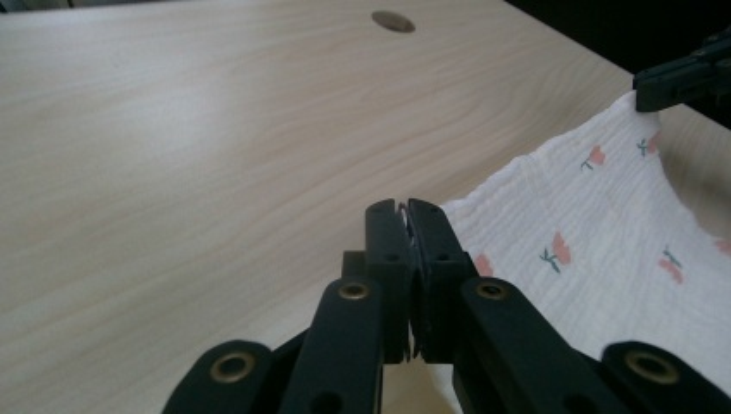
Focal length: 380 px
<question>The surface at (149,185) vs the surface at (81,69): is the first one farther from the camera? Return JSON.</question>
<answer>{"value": false}</answer>
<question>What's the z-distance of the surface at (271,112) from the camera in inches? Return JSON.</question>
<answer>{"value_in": 10.0}</answer>
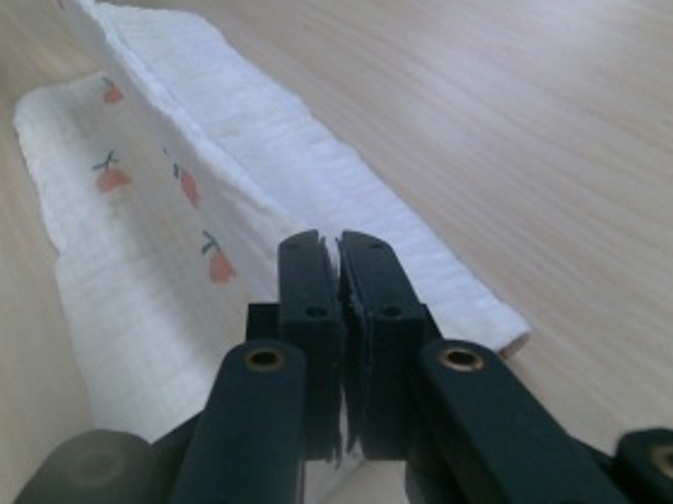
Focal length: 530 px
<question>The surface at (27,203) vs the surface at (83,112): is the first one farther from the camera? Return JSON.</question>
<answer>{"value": false}</answer>
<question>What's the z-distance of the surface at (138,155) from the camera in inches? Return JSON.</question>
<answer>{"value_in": 10.3}</answer>
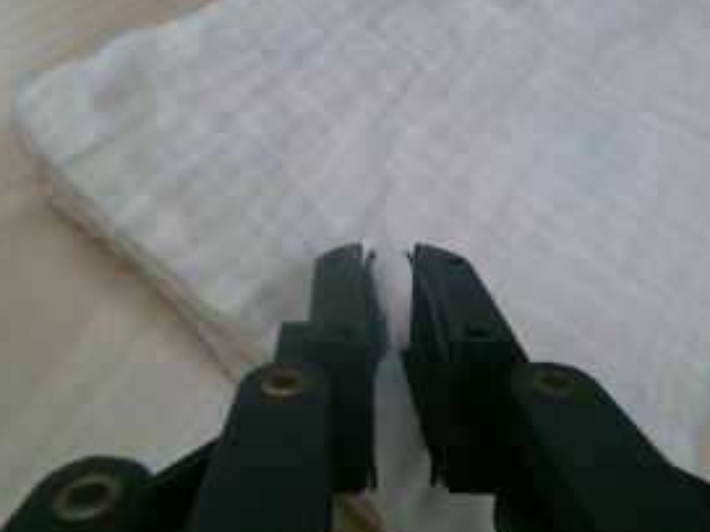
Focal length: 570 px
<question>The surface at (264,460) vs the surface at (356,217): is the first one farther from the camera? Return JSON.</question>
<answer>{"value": false}</answer>
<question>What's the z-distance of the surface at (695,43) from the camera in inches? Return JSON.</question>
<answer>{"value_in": 7.2}</answer>
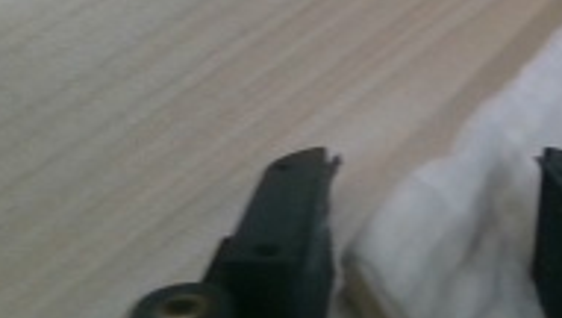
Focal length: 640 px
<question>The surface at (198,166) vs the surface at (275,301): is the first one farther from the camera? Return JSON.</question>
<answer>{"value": true}</answer>
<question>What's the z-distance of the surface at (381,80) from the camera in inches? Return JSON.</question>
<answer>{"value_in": 5.2}</answer>
